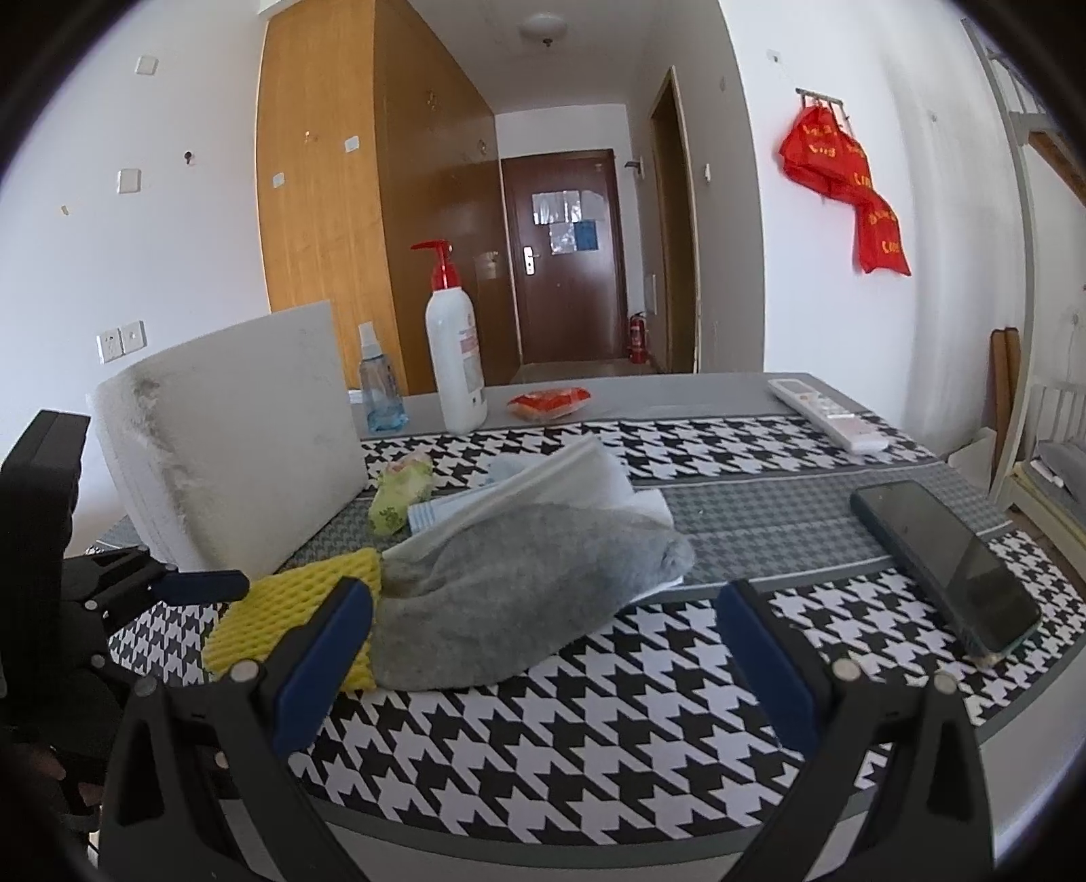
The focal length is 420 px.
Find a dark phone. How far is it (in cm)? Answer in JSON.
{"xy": [899, 513], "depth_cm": 19.4}
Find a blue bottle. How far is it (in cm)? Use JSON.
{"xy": [386, 414], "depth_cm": 45.5}
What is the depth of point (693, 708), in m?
0.135
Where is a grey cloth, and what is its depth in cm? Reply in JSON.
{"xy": [529, 580], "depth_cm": 16.6}
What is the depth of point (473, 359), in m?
0.410
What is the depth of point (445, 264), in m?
0.370
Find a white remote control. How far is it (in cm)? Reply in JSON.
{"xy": [850, 430], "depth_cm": 29.9}
